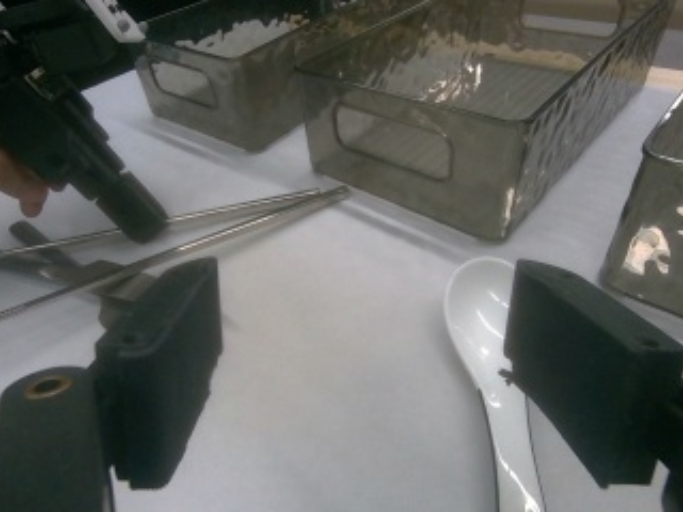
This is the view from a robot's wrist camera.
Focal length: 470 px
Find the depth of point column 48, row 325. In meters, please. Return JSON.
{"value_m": 0.251}
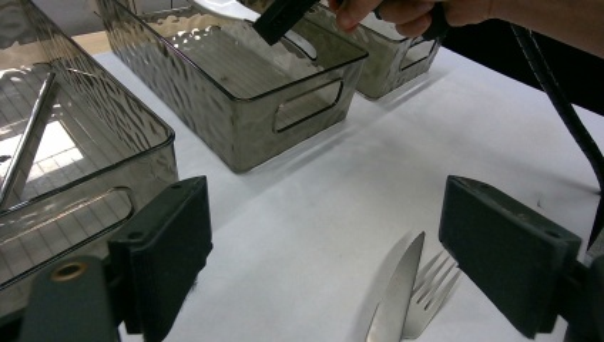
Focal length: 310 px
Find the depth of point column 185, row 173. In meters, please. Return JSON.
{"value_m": 0.259}
